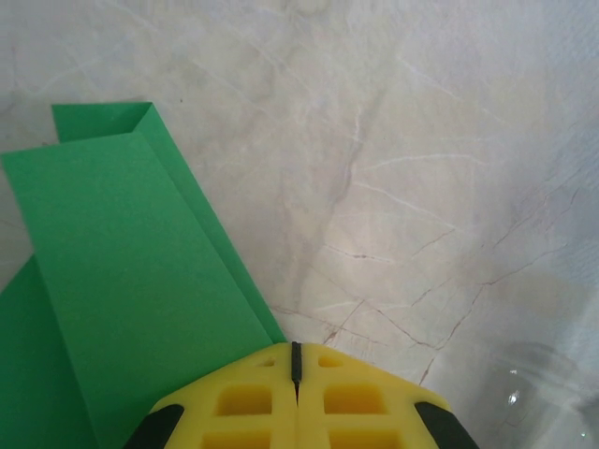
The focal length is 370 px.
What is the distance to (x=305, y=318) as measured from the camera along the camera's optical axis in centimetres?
9.7

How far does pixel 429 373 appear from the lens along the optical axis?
0.136 meters

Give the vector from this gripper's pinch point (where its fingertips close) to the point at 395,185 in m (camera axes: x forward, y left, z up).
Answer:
(0.018, -0.030, 0.047)

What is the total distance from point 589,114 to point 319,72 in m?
0.185

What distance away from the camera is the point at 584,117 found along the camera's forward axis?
7.47 inches

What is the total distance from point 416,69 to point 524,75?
0.231 ft

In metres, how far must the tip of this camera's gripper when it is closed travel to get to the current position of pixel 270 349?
0.012

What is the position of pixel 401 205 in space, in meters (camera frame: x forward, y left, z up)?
(0.113, -0.033, 0.006)

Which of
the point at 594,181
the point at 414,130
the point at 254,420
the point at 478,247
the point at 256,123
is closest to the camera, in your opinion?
the point at 254,420

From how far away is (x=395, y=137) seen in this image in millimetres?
107

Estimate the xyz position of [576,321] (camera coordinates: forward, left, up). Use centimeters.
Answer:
(22.8, -17.7, -6.0)

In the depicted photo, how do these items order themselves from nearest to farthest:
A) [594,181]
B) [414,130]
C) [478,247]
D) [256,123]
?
1. [256,123]
2. [414,130]
3. [478,247]
4. [594,181]

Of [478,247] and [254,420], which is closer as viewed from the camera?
[254,420]

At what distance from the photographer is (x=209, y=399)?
0.065 metres

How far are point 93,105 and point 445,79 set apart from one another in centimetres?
10.3

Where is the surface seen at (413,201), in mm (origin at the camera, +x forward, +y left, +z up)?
(116, -38, 8)

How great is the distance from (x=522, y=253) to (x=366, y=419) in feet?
0.479

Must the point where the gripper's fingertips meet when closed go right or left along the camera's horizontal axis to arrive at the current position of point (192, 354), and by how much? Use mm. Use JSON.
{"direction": "left", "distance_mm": 21}

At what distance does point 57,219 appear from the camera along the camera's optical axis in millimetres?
58

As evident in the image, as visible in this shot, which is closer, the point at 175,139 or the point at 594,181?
the point at 175,139

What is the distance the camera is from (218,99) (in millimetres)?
75

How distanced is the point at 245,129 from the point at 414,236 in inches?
2.67

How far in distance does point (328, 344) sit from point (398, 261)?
35 mm

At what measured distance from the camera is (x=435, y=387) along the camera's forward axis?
14.0cm

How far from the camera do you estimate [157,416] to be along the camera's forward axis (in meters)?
0.060

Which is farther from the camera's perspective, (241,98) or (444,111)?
(444,111)

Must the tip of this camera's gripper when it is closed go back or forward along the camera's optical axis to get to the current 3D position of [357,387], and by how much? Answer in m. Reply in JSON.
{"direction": "back", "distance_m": 0.022}
